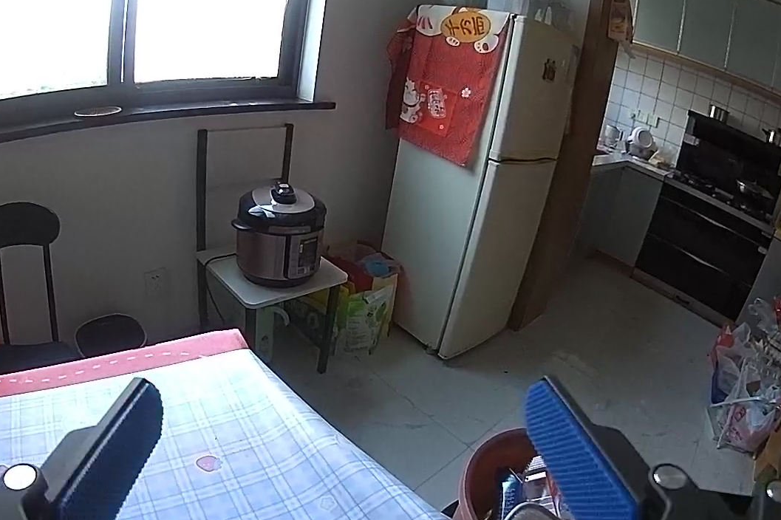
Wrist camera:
Input: How long would a straight line from the pressure cooker seen at column 281, row 221 to the fridge seen at column 462, row 227 be? Measure in m.
Output: 0.7
Input: narrower than 0.5 m, the pressure cooker?
Output: yes
Input: depth from camera for the brown bucket
Measure in m.
Output: 0.6
Input: Between the fridge and the pressure cooker, what's closest to the camera?
Output: pressure cooker
